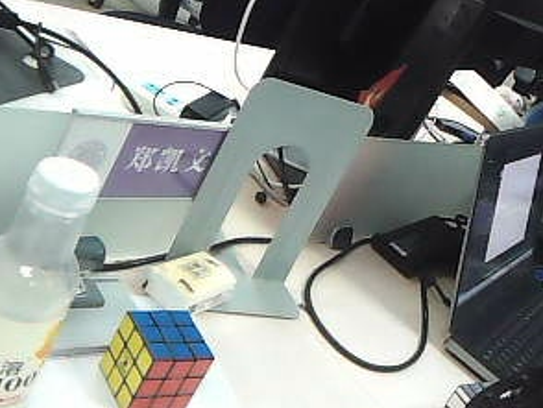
Need the closer of the spot at (109, 58) and the spot at (464, 316) to the camera.
The spot at (464, 316)
please estimate depth for the bottle at (8, 312)
I need it in inches. Write numbers in words.
Twenty-two inches
Could you figure out which of the spot at (355, 285) and the spot at (8, 191) is farther away?
The spot at (355, 285)
How far does the spot at (464, 316) sit from the bottle at (8, 312), in inches? Write numbers in words.
Twenty-five inches
Estimate the real-world distance between the spot at (109, 58) and the spot at (8, 191). I need it in inches. Write numbers in words.
Twenty-four inches
Say the depth of the spot at (518, 264). I need it in inches. Write numbers in words.
Forty-eight inches
Could you estimate how far the spot at (359, 6) is from the camera, in inches? Write numbers in words.
Forty-five inches
The spot at (538, 178) closer than 22 inches to the lens? (yes/no)
No
